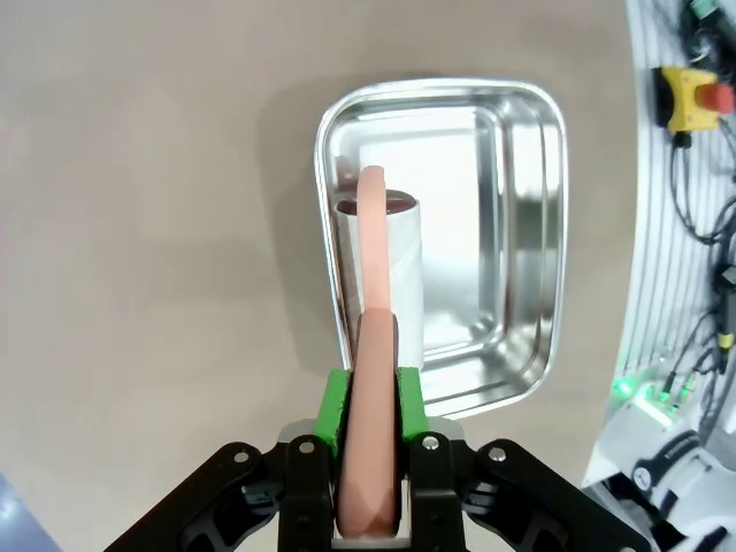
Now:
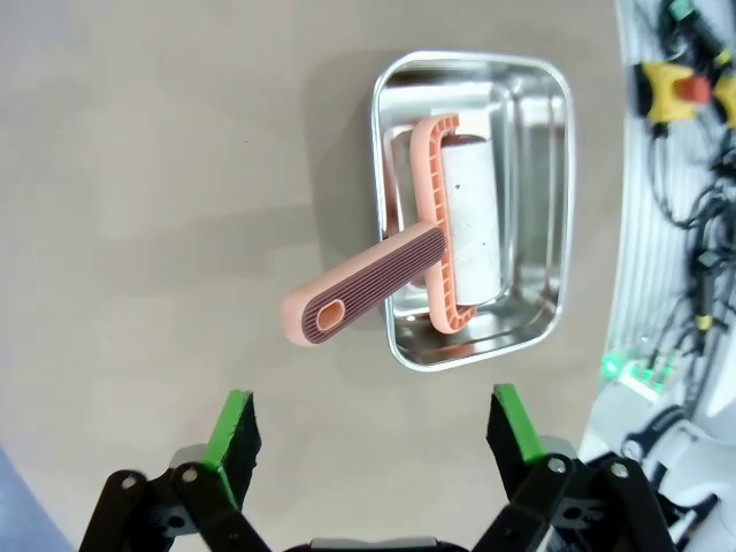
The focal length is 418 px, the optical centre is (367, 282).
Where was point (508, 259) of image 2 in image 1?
[499, 300]
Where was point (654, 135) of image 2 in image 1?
[676, 144]
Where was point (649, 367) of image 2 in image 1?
[665, 389]
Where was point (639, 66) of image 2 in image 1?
[659, 69]
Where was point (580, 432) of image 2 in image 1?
[583, 468]
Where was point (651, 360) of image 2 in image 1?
[667, 382]
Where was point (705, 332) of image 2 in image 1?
[727, 351]
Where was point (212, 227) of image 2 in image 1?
[174, 275]
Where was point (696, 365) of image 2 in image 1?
[716, 382]
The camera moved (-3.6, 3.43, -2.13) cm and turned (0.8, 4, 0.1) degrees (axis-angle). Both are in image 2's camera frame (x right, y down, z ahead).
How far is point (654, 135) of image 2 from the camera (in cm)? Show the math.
Match in image 1: (676, 144)
Lens distortion: too large to triangulate
Depth ≈ 47.4 cm
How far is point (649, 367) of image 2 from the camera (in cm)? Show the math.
Match in image 1: (665, 389)
Lens distortion: too large to triangulate
Depth ≈ 57.4 cm
